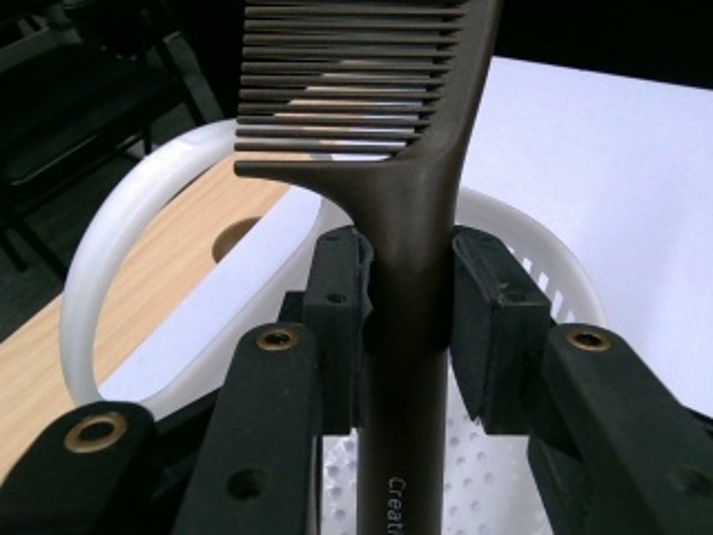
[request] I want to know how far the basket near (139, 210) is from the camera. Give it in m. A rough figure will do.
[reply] 0.09 metres
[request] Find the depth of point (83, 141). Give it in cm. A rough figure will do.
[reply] 87 centimetres
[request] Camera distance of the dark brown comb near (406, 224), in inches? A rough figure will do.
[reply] 4 inches
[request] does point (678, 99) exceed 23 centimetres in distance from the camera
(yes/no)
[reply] yes
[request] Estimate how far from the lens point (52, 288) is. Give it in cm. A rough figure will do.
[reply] 123 centimetres
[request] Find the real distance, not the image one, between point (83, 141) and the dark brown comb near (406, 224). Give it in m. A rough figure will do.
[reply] 0.94 metres
